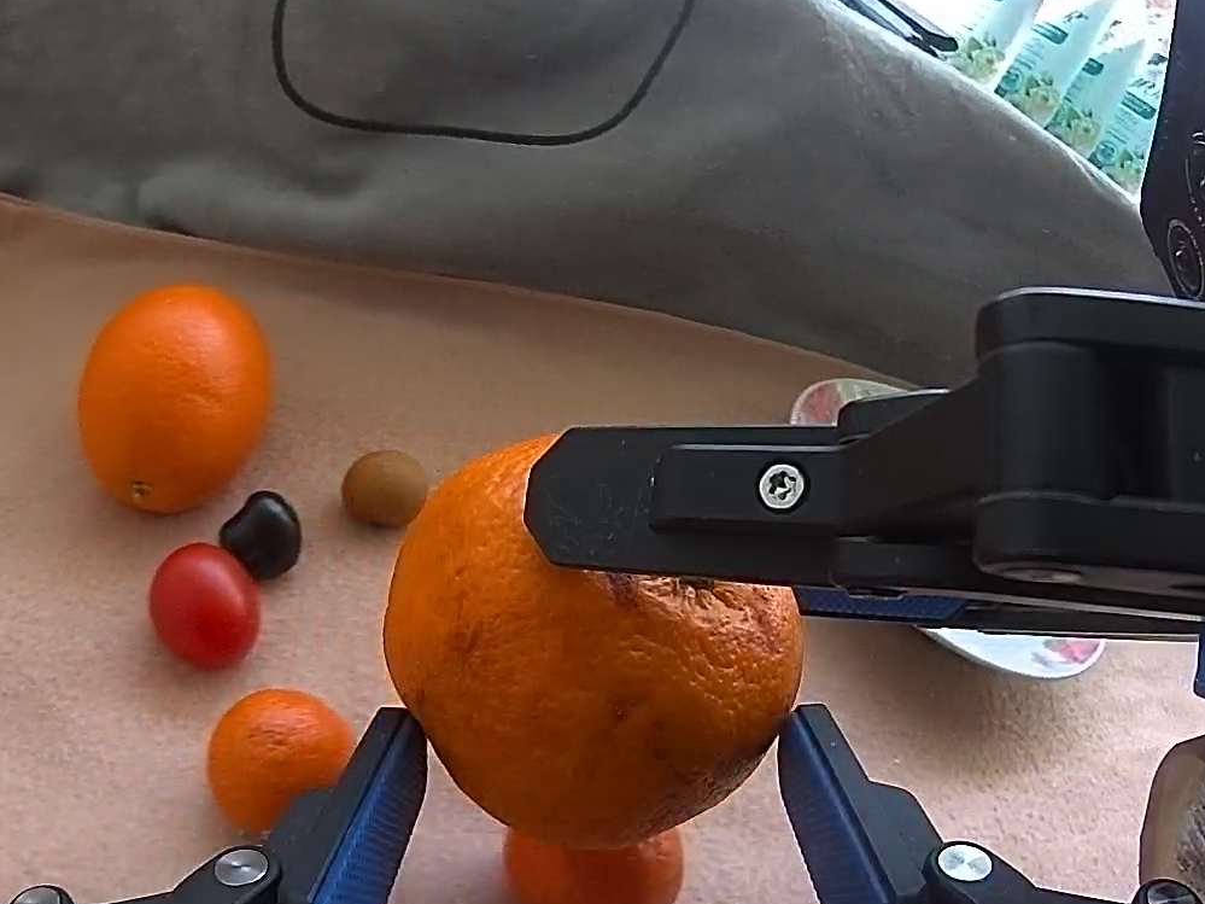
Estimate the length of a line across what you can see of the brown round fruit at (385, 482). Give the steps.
Actual span: about 2.5 cm
Edges: (381, 528), (388, 450)
Apparent span = sqrt((388 - 381)^2 + (528 - 450)^2) = 78 px
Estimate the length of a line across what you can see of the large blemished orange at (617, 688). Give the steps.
Actual span: about 6.6 cm
Edges: (400, 548), (751, 775)
Apparent span = sqrt((751 - 400)^2 + (775 - 548)^2) = 418 px
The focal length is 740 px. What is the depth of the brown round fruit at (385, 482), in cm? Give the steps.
Depth = focal length * actual span / apparent span = 740 * 2.5 / 78 = 23.7 cm
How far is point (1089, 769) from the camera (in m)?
0.256
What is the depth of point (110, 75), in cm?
23.3
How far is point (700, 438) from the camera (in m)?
0.085
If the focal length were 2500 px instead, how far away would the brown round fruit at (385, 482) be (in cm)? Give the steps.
Depth = focal length * actual span / apparent span = 2500 * 2.5 / 78 = 80.1 cm
